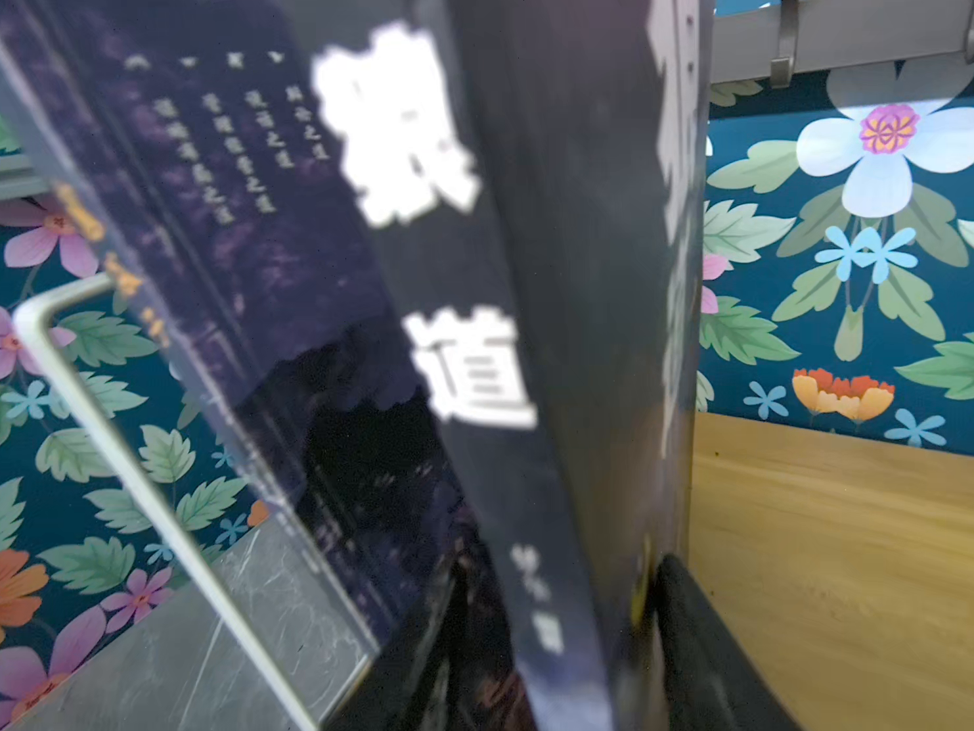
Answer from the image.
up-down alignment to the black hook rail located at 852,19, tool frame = 114 millimeters up.
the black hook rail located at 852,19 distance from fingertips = 262 millimeters.
